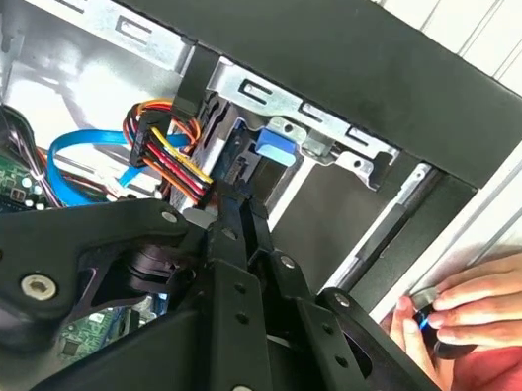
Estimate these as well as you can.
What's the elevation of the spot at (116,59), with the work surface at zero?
0.000 meters
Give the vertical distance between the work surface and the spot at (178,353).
0.265 meters
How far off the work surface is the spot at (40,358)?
0.270 meters
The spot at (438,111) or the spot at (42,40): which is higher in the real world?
the spot at (438,111)
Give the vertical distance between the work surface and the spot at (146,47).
0.171 meters
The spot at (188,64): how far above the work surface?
0.171 meters
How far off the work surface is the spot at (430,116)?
0.176 meters
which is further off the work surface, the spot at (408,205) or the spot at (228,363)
the spot at (228,363)
